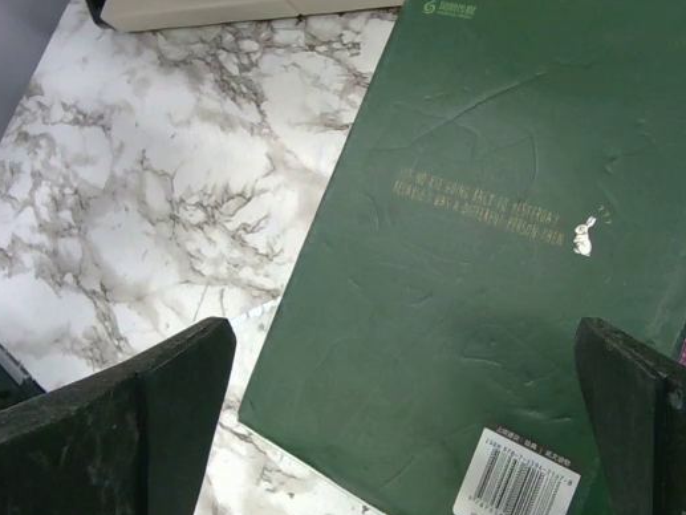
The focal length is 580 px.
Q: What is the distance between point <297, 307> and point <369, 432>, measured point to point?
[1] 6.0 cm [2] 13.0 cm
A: 1
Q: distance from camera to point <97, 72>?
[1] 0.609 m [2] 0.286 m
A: 1
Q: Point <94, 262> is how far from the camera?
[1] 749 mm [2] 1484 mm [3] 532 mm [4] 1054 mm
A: 3
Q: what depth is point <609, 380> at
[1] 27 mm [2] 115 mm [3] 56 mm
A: 2
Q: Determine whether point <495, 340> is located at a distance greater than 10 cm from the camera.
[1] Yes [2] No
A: 1
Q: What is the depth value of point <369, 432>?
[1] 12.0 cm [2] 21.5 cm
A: 2
